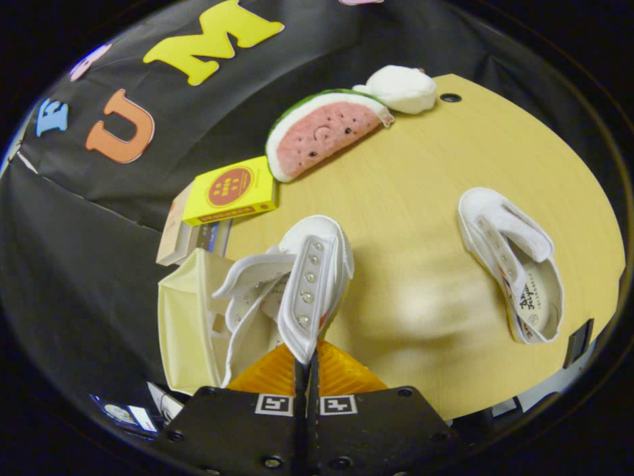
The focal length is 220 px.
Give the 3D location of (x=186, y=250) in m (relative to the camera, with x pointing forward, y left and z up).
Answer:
(0.516, 0.356, -0.038)

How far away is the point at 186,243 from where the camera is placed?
52.1cm

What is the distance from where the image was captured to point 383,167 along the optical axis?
1.251 feet

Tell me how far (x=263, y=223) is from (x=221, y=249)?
0.495ft

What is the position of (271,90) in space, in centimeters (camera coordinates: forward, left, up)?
(49.8, 13.4, 51.4)

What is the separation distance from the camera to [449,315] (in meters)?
0.225

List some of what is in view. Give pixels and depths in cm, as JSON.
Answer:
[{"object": "open cream box", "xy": [188, 325], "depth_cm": 35.6}]

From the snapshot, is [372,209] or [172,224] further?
[172,224]

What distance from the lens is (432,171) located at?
0.323 meters

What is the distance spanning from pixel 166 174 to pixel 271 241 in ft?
2.081

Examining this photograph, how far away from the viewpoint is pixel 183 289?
392 millimetres

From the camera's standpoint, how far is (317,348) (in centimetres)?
11.7

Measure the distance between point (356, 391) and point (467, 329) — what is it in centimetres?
22.2

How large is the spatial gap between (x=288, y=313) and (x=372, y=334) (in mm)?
201

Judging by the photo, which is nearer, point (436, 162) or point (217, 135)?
point (436, 162)

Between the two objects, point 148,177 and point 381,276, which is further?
point 148,177

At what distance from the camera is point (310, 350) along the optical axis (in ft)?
0.367

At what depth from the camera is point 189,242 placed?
0.520 metres
